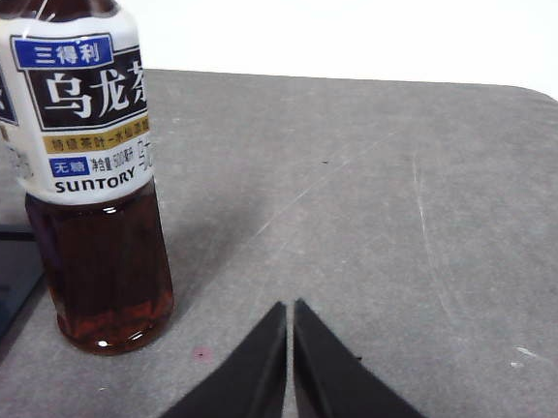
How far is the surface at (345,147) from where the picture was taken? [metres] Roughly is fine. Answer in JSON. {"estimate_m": 0.49}
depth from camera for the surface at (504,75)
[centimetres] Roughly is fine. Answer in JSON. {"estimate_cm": 69}
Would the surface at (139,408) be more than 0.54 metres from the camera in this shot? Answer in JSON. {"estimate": false}
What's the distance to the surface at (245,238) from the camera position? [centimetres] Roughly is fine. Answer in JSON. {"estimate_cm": 34}
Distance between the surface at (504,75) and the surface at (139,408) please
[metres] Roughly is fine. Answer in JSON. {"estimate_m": 0.71}
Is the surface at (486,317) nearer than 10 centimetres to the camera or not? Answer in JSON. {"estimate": false}
